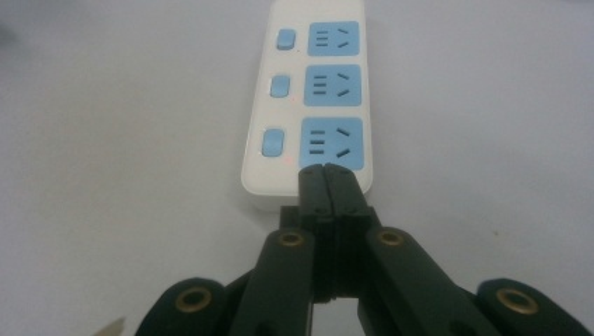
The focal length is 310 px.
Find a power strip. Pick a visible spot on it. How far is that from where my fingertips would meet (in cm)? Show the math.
Where the fingertips would meet: at (320, 185), depth ≈ 11.2 cm
Power strip: at (310, 129), depth ≈ 17.4 cm
Ahead = object depth - fingertip depth = 17.4 - 11.2 = 6.2 cm
Right of the fingertips ≈ -0.1 cm
Down from the fingertips ≈ -2.8 cm
Total distance = √(ahead² + right² + down²) = √(6.2² + (-0.1)² + (-2.8)²) = 6.8 cm
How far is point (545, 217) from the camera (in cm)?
16.9
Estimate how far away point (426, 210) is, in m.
0.177
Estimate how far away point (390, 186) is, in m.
0.186
